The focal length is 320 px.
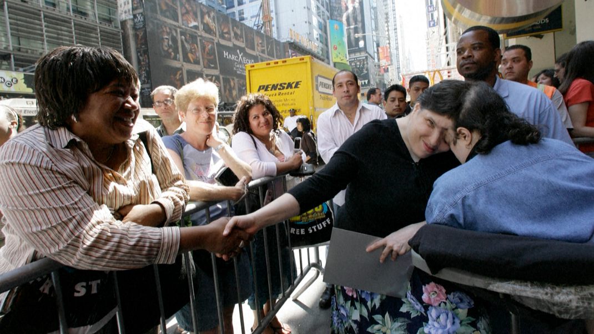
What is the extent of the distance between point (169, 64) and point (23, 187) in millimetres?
25404

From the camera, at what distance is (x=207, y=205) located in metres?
2.03

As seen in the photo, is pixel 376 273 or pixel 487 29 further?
pixel 487 29

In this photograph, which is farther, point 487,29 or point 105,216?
point 487,29

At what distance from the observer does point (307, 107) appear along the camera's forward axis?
37.3 ft

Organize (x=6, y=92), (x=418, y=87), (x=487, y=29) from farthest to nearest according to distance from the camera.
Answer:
(x=6, y=92), (x=418, y=87), (x=487, y=29)

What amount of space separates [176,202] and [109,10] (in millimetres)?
26978

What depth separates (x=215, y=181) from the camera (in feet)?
9.11

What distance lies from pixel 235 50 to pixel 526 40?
2806 cm

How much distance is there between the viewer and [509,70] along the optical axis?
12.9 feet

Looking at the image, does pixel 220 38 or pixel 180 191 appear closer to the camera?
pixel 180 191

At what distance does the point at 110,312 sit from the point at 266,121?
238 cm

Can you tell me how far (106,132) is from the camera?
1.45 meters

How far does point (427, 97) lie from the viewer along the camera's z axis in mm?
1617

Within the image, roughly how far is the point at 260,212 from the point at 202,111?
1.46m

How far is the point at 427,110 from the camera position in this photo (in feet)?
5.27

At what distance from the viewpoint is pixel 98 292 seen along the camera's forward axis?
1.37m

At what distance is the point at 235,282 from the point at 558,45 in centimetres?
941

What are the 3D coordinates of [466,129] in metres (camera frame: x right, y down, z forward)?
(0.74, -0.16, 1.42)

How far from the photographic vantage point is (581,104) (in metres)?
3.29

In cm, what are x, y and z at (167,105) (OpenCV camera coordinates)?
(-183, -88, 459)

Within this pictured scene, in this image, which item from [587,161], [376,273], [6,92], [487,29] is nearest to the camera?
[587,161]

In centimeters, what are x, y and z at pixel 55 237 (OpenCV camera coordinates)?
(-88, 26, 118)
